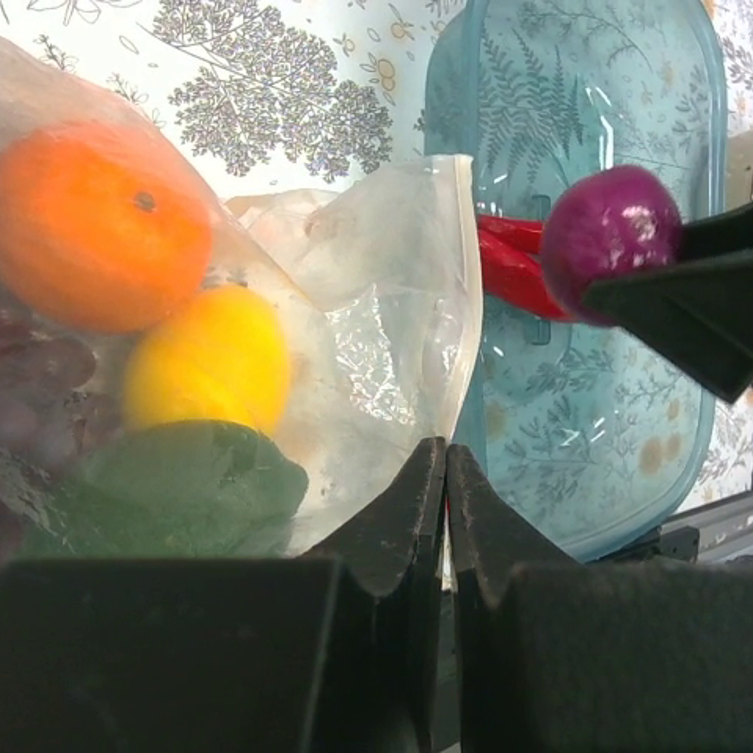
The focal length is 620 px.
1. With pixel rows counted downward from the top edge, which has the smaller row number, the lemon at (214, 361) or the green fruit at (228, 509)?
the lemon
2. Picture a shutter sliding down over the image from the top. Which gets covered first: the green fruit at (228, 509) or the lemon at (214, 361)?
the lemon
